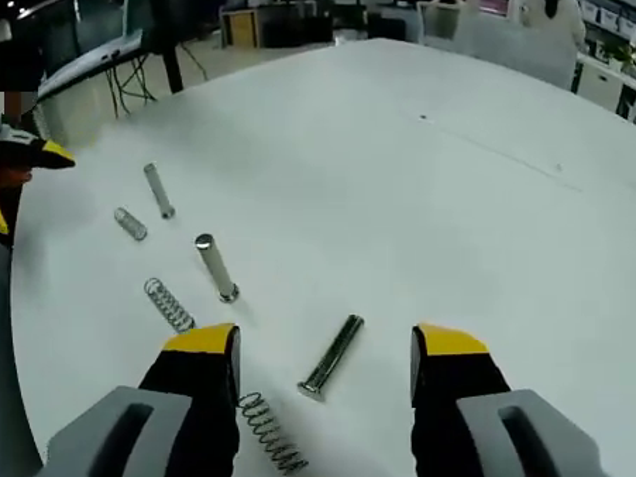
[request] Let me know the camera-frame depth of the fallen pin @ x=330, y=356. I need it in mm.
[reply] around 167 mm
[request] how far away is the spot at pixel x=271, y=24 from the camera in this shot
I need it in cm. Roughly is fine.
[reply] around 375 cm
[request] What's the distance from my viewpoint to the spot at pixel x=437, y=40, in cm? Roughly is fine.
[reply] around 179 cm
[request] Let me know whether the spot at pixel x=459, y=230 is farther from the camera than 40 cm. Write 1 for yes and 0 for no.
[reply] 0
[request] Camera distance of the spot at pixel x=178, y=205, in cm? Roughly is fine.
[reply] around 29 cm
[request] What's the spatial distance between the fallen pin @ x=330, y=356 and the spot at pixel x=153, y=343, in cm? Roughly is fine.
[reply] around 12 cm
